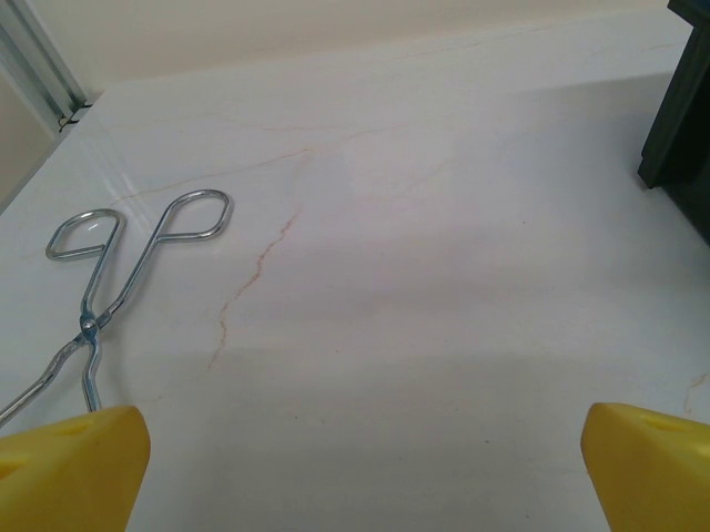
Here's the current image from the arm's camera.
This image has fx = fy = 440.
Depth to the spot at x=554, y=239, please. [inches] 8.2 in
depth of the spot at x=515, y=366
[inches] 6.6 in
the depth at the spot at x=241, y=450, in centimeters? 16.2 cm
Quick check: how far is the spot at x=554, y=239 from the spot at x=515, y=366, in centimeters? 7.2 cm
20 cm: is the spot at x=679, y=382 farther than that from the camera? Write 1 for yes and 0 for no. 0
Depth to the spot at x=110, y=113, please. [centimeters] 37.3 cm
